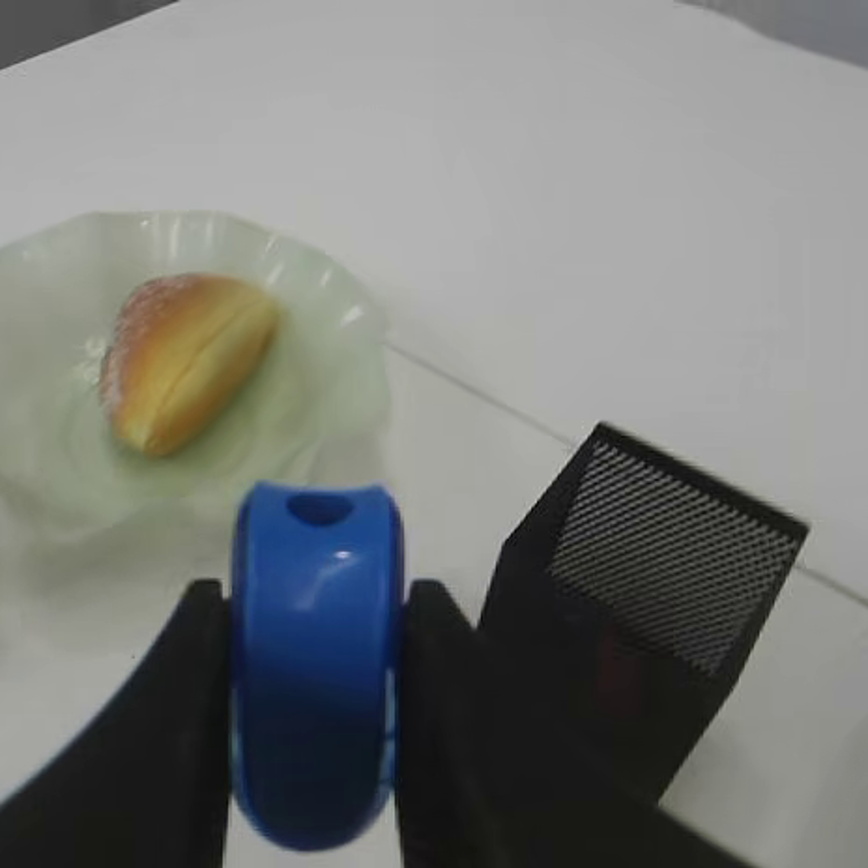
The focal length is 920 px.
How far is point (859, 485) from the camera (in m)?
0.448
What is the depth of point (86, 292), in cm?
47.6
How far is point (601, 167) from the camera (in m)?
0.663
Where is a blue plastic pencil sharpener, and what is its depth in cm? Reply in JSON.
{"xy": [315, 657], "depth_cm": 10.2}
